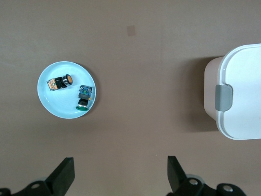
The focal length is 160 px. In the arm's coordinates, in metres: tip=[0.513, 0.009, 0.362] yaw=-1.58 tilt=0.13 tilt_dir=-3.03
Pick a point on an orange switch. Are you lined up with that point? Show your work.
Orange switch: pixel (61, 82)
Where the gripper would land: (126, 94)
Gap right in the image: about -0.202 m
Gap up in the image: about 0.047 m
Image right, in the arm's axes = (cos(yaw), sin(yaw)) = (cos(-1.58), sin(-1.58)) = (-0.009, -1.000)
Image up, in the arm's axes = (-sin(yaw), cos(yaw)) = (1.000, -0.009)
Move = gap right * image right + gap up * image up = -0.202 * (-0.009, -1.000) + 0.047 * (1.000, -0.009) = (0.049, 0.202) m
Goal = tip + move = (0.513, 0.009) + (0.049, 0.202) = (0.562, 0.211) m
Distance to move = sqrt(0.049^2 + 0.202^2) = 0.208 m
Lined up (within 0.02 m)? 0.208 >= 0.02, so no
